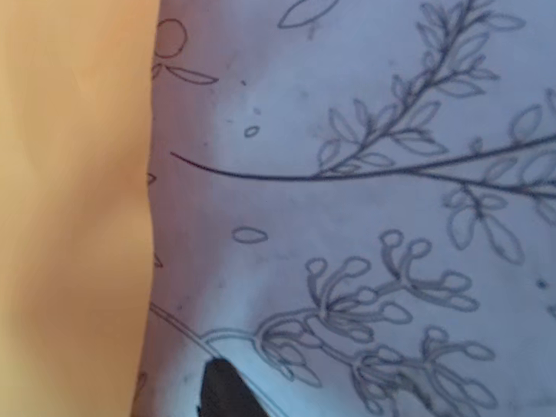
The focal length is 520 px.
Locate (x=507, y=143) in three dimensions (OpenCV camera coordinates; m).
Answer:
(0.034, -0.011, 0.100)

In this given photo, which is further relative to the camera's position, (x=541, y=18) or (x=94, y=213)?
(x=94, y=213)

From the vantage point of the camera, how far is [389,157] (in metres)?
0.10

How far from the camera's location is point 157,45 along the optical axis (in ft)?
0.35

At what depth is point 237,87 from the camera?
10.6 cm

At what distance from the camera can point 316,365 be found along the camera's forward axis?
114 mm

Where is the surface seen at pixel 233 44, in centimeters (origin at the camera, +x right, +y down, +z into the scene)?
(-0.8, -3.1, 10.5)

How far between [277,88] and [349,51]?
14 mm

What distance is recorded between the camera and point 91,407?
12.8cm

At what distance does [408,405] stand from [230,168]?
0.05 meters

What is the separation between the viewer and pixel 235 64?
106mm

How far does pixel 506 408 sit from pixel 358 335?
2.2 centimetres

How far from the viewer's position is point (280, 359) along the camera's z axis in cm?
11.5

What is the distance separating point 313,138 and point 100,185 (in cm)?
4.7

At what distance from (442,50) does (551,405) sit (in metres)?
0.05

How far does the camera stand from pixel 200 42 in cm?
10.6

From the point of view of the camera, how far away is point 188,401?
0.12 metres

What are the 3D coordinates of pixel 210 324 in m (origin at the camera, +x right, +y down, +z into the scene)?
(-0.015, 0.023, 0.117)

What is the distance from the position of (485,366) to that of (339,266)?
0.03 metres
